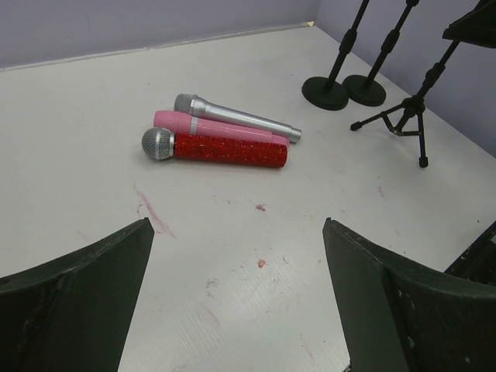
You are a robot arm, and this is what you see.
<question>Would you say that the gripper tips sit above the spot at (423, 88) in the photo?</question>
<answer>No.</answer>
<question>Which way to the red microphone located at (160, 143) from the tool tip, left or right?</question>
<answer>Confirmed: left.</answer>
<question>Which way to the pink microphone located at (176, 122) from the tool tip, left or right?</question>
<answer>Confirmed: left.</answer>
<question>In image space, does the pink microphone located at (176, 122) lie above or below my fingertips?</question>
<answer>In the photo, the pink microphone located at (176, 122) is above the fingertips.</answer>
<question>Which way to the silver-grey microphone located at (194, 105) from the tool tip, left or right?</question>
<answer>Confirmed: left.</answer>
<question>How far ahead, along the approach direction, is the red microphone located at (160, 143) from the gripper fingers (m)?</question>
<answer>0.264 metres ahead.</answer>
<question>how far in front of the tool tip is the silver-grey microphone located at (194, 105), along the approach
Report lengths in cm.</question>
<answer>Still 36.9 centimetres.</answer>
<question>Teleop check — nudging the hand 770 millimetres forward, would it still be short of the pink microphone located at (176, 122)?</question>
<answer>No</answer>
